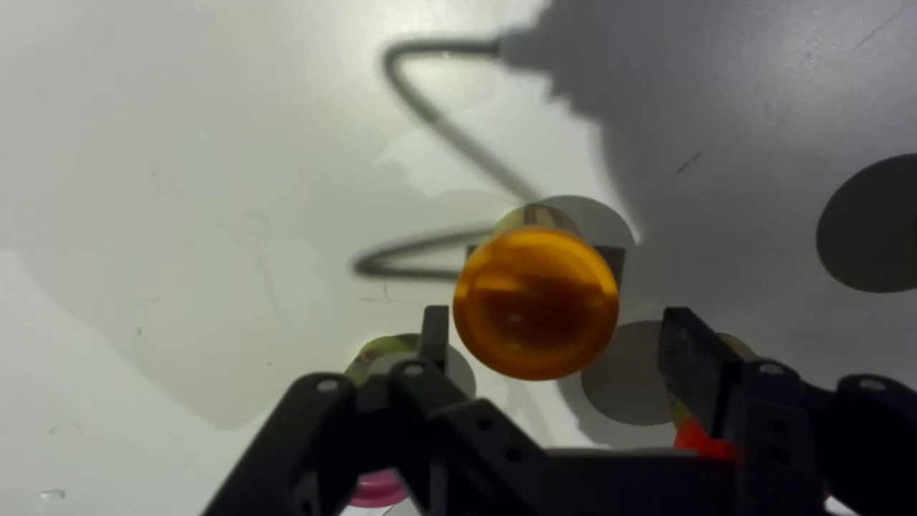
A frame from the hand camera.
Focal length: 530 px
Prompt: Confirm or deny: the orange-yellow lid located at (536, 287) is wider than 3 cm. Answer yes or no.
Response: yes

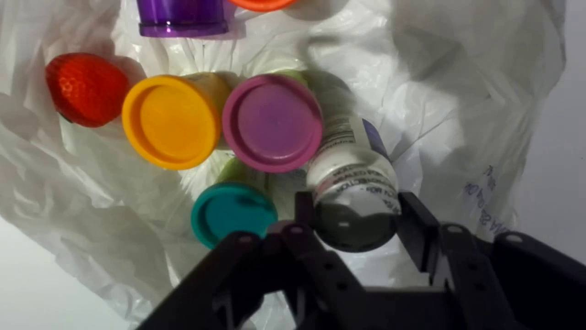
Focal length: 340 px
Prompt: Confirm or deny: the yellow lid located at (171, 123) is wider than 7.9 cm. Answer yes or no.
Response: no

